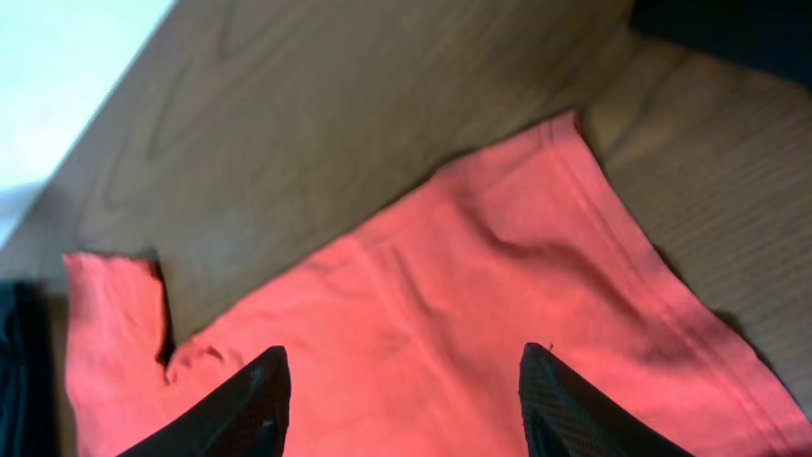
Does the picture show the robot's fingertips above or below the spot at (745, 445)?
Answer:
above
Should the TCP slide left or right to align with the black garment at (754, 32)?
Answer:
right
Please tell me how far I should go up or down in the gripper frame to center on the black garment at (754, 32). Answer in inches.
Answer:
3 inches up
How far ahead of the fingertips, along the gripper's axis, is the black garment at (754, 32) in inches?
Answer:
about 5 inches
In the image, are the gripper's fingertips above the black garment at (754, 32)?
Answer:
no
